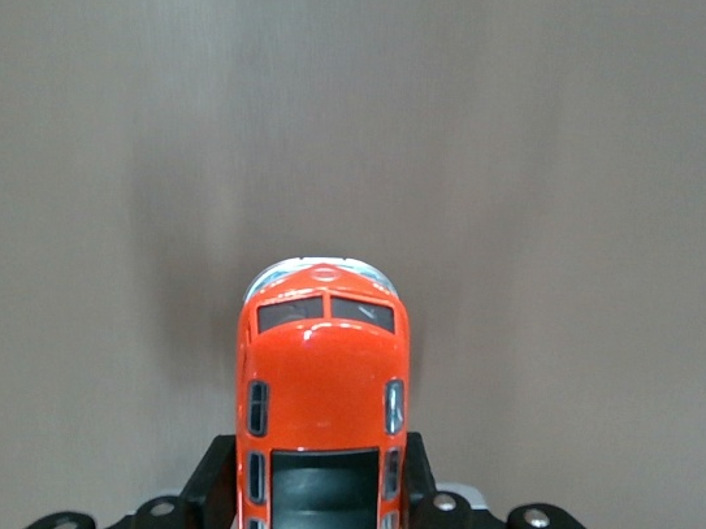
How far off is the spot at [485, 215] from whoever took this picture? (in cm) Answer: 17.9 cm
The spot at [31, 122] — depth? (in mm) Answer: 158 mm
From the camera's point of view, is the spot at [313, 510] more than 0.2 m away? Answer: no
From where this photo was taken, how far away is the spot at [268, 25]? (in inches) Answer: 6.5 in
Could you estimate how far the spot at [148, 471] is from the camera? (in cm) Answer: 17.3 cm
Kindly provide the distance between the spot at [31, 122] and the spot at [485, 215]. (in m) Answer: 0.153 m
